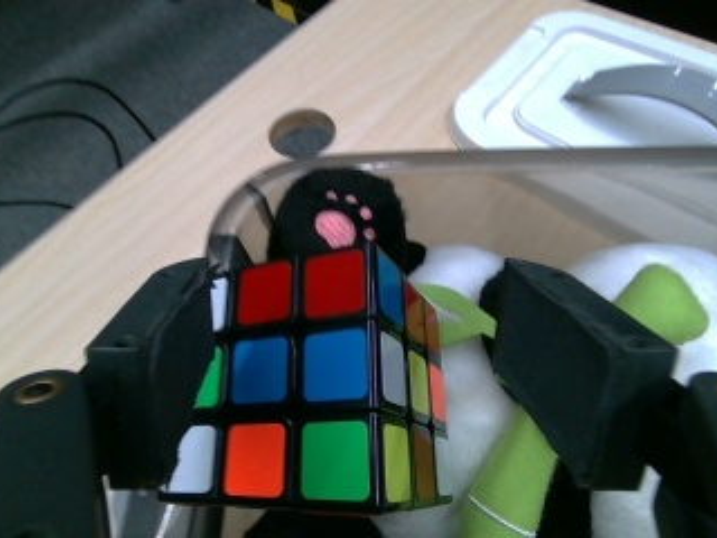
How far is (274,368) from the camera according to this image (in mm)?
98

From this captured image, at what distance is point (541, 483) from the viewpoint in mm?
139

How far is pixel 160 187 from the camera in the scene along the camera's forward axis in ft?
1.11

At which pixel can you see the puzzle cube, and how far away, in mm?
[319,373], 94 mm

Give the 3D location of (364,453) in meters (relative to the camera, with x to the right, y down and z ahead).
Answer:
(0.001, 0.033, 0.086)

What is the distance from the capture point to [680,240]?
19.5cm

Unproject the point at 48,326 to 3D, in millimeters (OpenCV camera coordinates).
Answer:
(-194, 36, 287)

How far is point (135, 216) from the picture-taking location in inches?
12.91

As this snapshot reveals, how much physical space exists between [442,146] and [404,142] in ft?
0.09

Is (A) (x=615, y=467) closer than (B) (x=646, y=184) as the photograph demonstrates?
Yes

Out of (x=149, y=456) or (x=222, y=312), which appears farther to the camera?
(x=222, y=312)

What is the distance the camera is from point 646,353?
69mm

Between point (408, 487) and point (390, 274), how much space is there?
0.141 ft

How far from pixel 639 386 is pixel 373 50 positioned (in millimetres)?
387

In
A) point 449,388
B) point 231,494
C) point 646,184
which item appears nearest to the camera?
point 231,494

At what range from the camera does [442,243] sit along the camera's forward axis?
7.75 inches

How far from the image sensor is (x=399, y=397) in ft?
0.32

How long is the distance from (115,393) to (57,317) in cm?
27.3
